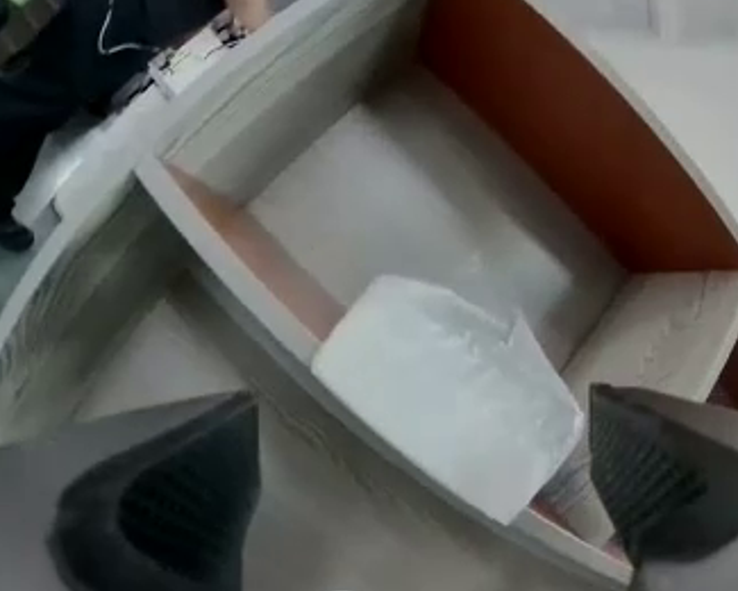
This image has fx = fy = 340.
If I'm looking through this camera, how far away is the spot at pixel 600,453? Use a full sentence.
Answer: Looking through the camera, the spot at pixel 600,453 is about 74 millimetres away.
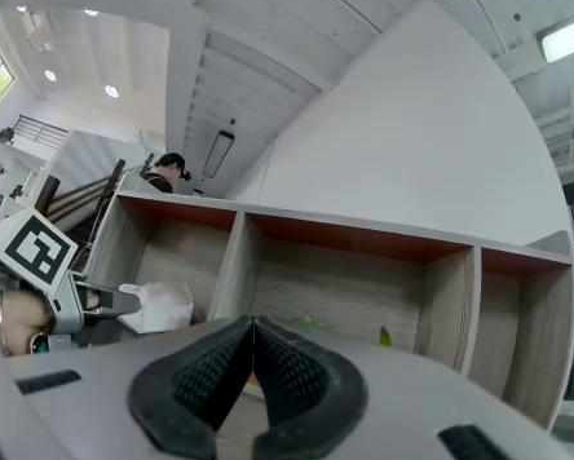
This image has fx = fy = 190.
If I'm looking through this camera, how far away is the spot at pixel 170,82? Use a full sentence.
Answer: Looking through the camera, the spot at pixel 170,82 is about 1355 millimetres away.
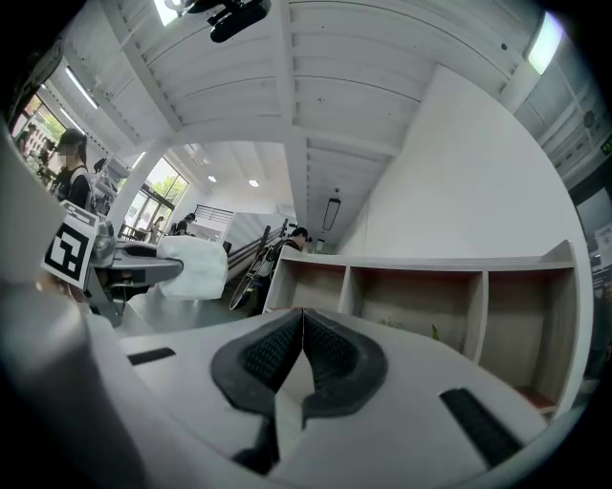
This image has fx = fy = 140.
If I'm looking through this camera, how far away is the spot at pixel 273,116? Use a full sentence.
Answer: Looking through the camera, the spot at pixel 273,116 is about 1363 millimetres away.
